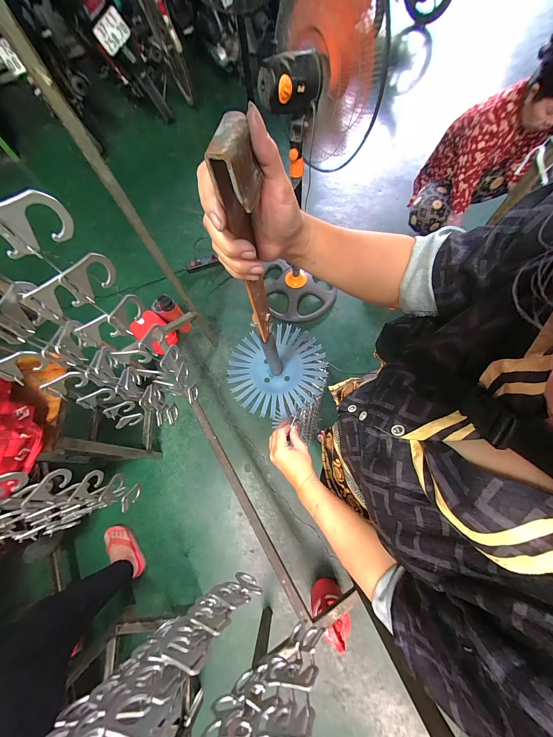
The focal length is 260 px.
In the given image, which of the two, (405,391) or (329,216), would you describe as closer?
(405,391)

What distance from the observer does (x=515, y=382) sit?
0.602 feet

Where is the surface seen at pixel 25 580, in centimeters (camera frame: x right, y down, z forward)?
(-105.6, 89.3, 108.2)

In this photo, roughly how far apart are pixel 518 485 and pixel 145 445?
4.270 feet

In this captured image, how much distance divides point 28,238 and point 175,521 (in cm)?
133.2

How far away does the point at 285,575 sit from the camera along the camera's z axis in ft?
2.64

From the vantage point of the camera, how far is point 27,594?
3.481ft

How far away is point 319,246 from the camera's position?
277mm

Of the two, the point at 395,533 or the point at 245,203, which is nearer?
the point at 245,203

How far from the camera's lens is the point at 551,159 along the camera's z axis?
71.2 centimetres

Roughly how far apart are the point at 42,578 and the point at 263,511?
970mm

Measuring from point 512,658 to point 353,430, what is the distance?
0.868 feet

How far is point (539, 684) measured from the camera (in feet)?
0.44

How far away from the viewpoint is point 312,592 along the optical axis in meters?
1.03

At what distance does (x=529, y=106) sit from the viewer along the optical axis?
1.12m

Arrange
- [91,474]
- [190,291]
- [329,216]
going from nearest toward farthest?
[91,474] → [190,291] → [329,216]

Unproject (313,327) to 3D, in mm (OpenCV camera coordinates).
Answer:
(223, -246, 1543)

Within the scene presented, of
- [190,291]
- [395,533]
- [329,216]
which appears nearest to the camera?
[395,533]

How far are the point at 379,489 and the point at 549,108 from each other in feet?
5.99

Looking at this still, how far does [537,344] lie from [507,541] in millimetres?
132

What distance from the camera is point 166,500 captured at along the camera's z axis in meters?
1.24

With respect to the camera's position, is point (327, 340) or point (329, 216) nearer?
point (327, 340)

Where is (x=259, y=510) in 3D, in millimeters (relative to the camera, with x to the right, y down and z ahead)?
(-79, 650, 1177)
